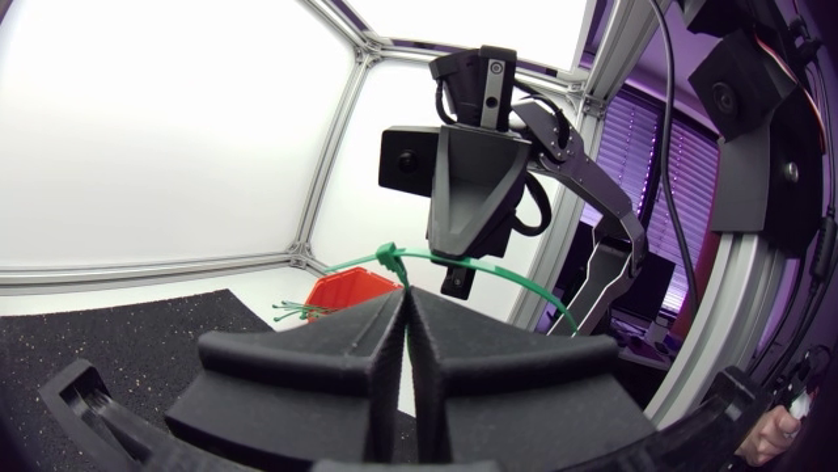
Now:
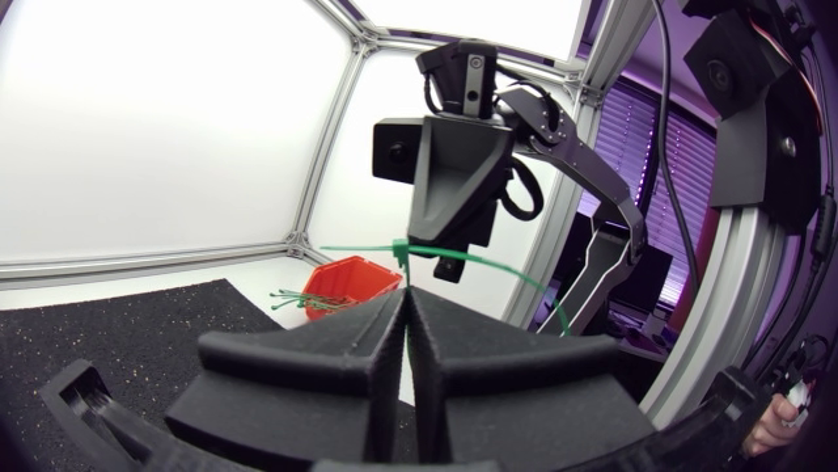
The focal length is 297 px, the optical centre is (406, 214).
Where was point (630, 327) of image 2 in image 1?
[632, 335]
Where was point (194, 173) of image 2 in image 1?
[197, 183]
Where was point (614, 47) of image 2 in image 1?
[617, 57]
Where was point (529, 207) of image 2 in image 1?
[536, 222]
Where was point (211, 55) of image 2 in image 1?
[214, 65]
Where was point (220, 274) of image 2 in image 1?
[222, 284]
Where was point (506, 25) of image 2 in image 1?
[509, 36]
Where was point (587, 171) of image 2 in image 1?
[591, 186]
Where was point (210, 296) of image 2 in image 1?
[212, 307]
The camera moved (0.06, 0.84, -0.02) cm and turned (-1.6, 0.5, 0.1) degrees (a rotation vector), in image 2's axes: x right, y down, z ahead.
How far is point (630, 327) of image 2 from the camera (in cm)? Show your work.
In image 1: (632, 335)
Lens distortion: too large to triangulate
Depth by eye ≈ 127.3 cm
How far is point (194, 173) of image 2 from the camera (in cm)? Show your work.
In image 1: (197, 183)
Lens distortion: too large to triangulate
Depth by eye ≈ 56.0 cm
